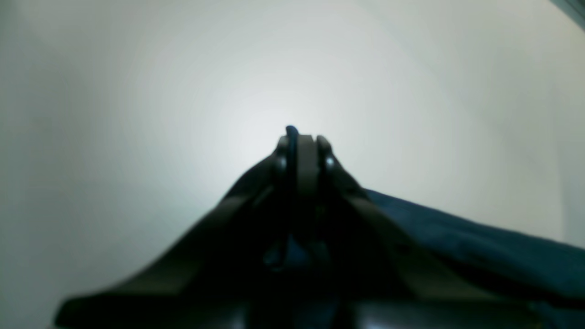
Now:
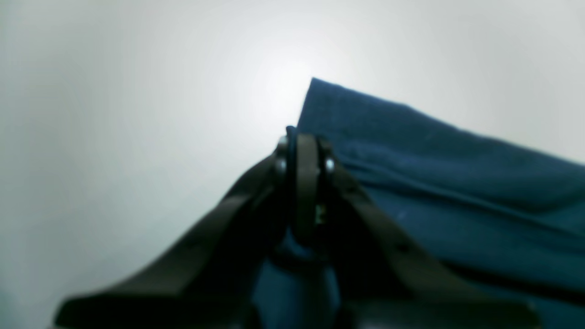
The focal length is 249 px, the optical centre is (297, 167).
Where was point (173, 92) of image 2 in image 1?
[140, 215]
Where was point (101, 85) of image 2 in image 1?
[77, 211]
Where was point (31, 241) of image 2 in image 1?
out of view
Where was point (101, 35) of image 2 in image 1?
[81, 166]
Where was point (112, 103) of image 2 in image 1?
[85, 227]
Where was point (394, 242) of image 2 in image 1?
on the gripper
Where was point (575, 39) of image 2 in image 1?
[475, 152]
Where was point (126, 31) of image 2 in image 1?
[104, 162]
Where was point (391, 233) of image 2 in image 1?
on the gripper
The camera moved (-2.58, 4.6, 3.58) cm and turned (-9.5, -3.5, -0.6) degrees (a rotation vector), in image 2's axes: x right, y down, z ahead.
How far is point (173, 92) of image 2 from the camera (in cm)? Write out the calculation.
In image 1: (140, 215)
Lens distortion: small
Corrected for the turn = (140, 215) rotated by (9.5, 3.5, 0.6) degrees = (163, 171)
Parallax in y = 171 - 92 = 79 px
Pixels from centre = 171 - 167 = 4 px
Depth = (focal length * move down - pixels from centre * move ahead) / parallax = (249 * 4.6 - 4 * 3.58) / 79 = (1145.4 - 14.32) / 79 = 1131.08 / 79 = 14.3 cm
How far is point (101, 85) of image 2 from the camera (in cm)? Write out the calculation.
In image 1: (77, 211)
Lens distortion: small
Corrected for the turn = (77, 211) rotated by (9.5, 3.5, 0.6) degrees = (105, 166)
Parallax in y = 166 - 85 = 81 px
Pixels from centre = 166 - 167 = -1 px
Depth = (focal length * move down - pixels from centre * move ahead) / parallax = (249 * 4.6 - (-1) * 3.58) / 81 = (1145.4 - (-3.58)) / 81 = 1148.98 / 81 = 14.2 cm
